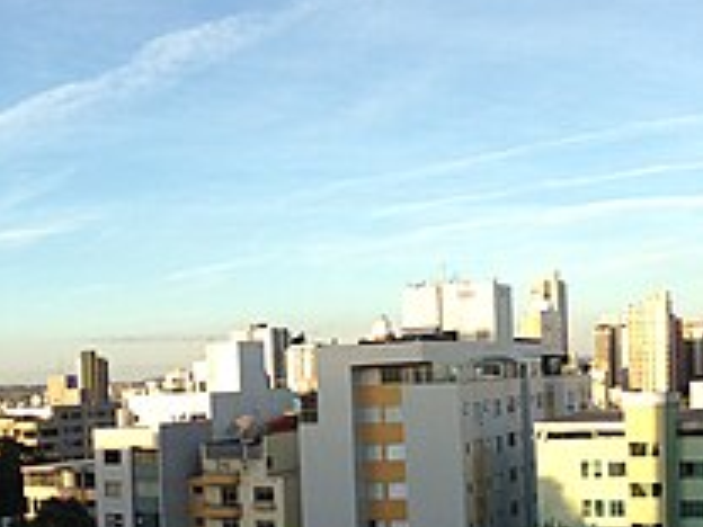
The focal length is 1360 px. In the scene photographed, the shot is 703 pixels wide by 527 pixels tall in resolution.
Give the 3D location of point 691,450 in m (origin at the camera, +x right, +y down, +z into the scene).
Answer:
(12.16, 6.71, 47.37)

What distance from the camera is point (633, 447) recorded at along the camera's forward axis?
46662 millimetres

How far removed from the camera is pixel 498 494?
4945 centimetres

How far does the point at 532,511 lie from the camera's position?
52.6 m

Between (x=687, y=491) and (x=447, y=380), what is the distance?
957 centimetres

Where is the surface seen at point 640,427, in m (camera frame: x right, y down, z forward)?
(10.12, 5.73, 46.63)

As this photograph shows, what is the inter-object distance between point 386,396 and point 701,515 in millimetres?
11949

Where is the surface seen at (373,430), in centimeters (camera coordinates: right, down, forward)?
(89, 573, 4710)

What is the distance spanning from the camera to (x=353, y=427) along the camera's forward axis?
155 feet

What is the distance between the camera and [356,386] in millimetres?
47522

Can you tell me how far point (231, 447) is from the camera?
58.2 metres

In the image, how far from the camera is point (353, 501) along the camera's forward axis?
46.9 meters

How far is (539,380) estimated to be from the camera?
6034 centimetres

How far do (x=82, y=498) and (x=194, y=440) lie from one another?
1694 centimetres

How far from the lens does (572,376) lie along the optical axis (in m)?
65.7
